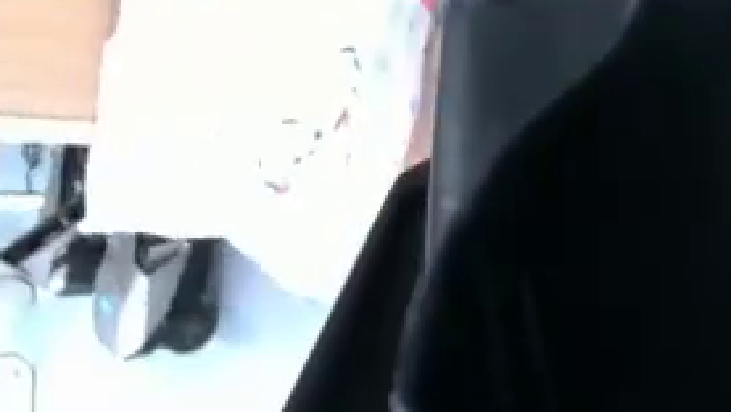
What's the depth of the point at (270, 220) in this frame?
approx. 50.0 cm
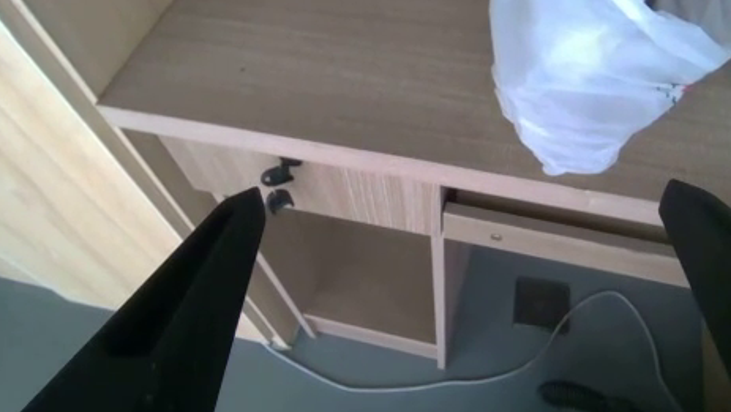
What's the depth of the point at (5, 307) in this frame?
approx. 110.8 cm
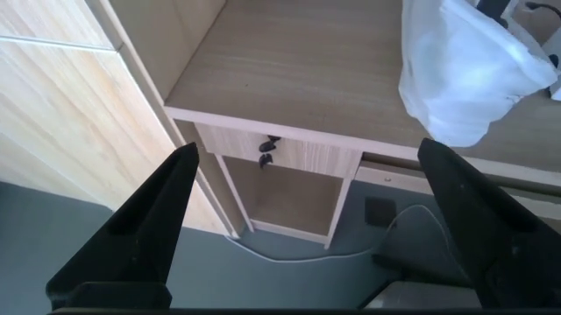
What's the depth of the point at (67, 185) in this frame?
approx. 80.2 cm
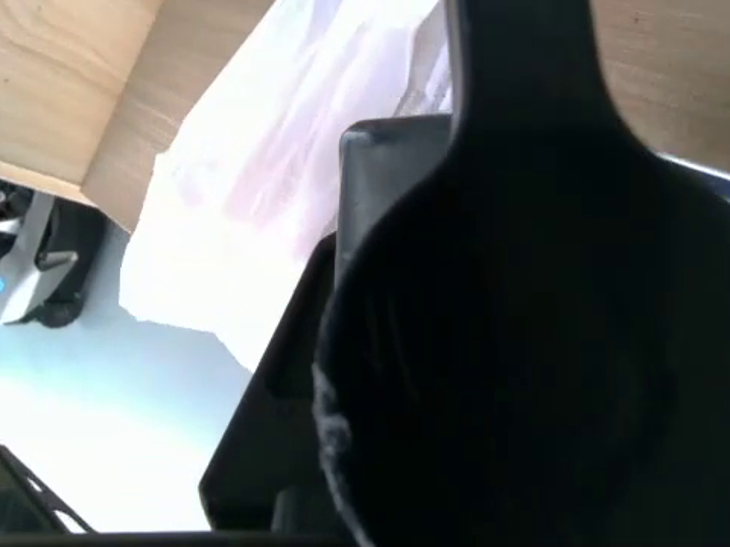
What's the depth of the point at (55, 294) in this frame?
approx. 170.0 cm
